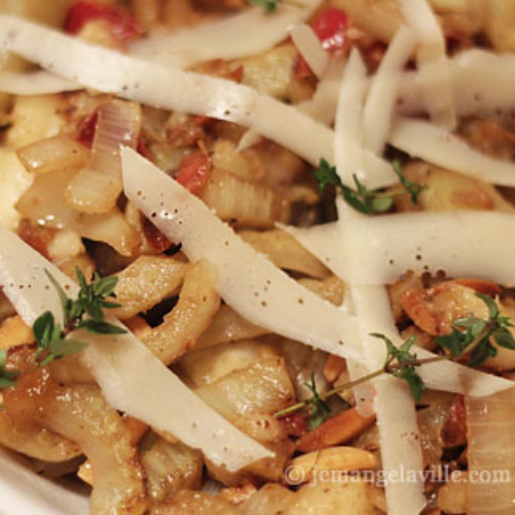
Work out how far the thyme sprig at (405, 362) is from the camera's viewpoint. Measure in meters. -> 0.217 m or so.
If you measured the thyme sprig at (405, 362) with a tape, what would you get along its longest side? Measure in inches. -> Probably 1.7 in.
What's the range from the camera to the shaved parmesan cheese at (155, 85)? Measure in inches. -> 9.7 in from the camera.
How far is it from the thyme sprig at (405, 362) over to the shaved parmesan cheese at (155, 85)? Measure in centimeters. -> Estimated: 7.1 cm.
